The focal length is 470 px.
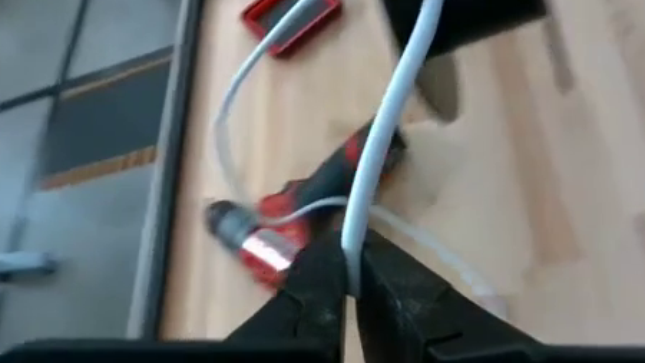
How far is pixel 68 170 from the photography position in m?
2.043

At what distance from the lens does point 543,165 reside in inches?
16.57

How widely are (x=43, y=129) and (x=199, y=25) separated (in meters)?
1.978

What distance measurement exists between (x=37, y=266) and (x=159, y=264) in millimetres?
1620

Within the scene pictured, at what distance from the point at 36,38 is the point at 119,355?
3278 mm

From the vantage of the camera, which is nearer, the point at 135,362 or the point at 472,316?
the point at 135,362

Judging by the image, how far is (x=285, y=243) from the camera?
416 mm

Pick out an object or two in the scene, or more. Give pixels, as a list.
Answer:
- cord (406, 78)

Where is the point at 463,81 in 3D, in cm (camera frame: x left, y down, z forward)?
(-14.6, -10.4, 48.6)

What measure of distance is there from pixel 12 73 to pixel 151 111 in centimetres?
130.7

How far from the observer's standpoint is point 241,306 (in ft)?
1.557

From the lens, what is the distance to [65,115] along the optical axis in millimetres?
2232

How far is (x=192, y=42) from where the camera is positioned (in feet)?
2.197

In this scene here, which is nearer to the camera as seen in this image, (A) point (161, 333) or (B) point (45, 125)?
(A) point (161, 333)

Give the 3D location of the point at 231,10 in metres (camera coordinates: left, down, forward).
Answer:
(0.136, -0.254, 0.678)

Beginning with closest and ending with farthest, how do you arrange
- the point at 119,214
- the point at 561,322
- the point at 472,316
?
the point at 472,316 < the point at 561,322 < the point at 119,214

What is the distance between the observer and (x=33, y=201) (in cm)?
204.9

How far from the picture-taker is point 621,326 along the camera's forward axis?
0.354 m
